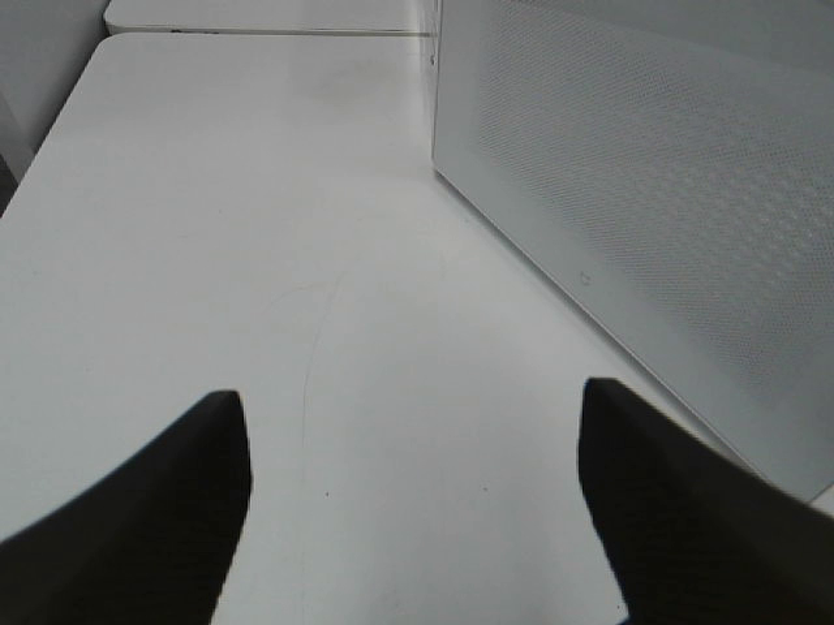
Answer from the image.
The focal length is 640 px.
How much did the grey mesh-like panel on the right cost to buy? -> The photo can't show what the panel cost.
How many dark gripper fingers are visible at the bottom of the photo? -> Two
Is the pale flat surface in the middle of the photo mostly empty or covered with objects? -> The pale flat surface is mostly empty.
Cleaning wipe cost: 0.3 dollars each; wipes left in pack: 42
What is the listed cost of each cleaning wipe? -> 0.3 dollars
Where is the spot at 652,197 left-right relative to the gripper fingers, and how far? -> It comes to 13.3 cm to the right.
